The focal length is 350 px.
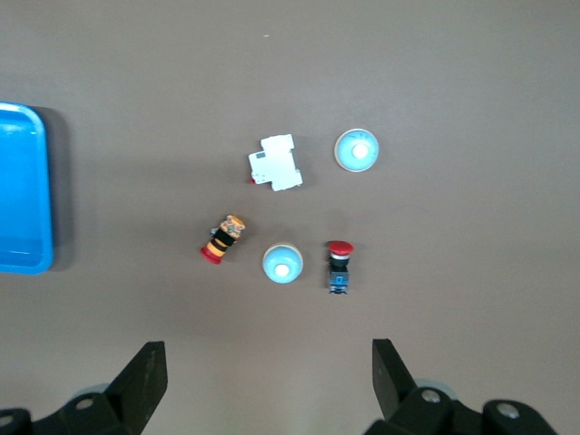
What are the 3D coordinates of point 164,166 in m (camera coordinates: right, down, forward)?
(-0.199, -0.082, 0.544)

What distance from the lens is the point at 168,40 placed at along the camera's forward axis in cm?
50.3

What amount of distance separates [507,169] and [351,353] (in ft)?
1.30

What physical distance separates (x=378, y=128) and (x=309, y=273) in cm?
25.4

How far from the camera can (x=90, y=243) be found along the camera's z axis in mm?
576

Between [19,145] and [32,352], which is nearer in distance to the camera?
[19,145]

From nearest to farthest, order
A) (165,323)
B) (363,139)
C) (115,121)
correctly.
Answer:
(363,139), (115,121), (165,323)

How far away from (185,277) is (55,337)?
26.8 cm

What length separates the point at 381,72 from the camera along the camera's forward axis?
50.8 centimetres

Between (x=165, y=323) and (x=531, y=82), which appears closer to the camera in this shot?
(x=531, y=82)

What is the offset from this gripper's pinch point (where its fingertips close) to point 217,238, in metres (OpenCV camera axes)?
(-0.104, -0.029, 0.375)

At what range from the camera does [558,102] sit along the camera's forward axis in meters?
0.51

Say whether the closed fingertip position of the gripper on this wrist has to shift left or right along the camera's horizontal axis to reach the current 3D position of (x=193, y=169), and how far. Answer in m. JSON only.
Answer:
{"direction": "left", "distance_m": 0.143}

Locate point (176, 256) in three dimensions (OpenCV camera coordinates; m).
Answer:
(-0.191, 0.061, 0.578)

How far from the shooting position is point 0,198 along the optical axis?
55.7 centimetres

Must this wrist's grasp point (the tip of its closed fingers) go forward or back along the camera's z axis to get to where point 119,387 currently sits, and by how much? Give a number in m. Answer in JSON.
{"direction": "back", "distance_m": 0.050}

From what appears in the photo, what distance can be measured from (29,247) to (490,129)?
0.76 metres

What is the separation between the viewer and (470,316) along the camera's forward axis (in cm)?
59.4

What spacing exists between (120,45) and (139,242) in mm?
299

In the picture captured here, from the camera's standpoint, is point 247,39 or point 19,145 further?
point 19,145

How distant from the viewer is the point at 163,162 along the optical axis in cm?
54.3

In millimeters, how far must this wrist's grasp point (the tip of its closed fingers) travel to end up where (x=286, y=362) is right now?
497

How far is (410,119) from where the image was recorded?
52.2cm

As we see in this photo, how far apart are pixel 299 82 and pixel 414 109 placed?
17.5cm

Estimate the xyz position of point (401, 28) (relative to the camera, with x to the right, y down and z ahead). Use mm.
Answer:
(155, -271, 494)

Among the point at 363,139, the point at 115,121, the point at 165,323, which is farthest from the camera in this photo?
the point at 165,323

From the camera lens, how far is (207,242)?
57.3 centimetres
